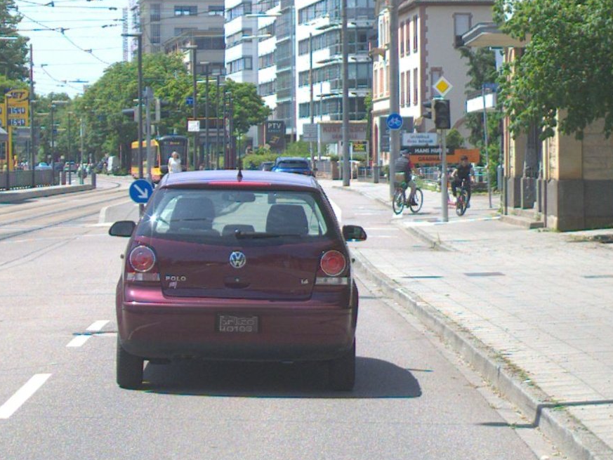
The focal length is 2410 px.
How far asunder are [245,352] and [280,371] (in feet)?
0.86

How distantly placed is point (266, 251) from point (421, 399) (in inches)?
60.7

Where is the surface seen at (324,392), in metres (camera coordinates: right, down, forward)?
(0.12, 1.09, 16.36)

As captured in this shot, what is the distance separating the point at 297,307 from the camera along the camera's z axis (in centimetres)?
1534

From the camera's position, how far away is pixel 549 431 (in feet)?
46.7

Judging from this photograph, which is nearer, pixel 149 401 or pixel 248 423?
pixel 248 423

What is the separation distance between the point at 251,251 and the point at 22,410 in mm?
1807

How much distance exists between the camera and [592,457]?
40.2 ft

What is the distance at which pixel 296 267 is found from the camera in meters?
15.3

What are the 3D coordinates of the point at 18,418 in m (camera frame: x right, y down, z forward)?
(-1.71, 1.12, 14.34)

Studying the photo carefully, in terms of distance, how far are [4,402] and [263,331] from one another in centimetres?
172

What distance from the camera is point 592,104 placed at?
141ft

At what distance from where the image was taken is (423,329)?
2299 centimetres

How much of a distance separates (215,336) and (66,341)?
6116mm

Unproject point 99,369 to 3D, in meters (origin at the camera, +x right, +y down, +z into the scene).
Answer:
(-1.52, 1.02, 17.73)

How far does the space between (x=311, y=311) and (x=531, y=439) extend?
2.09 metres

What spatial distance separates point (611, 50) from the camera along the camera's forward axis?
42.0 m

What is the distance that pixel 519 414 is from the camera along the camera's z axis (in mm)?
15132

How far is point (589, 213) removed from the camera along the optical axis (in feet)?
160
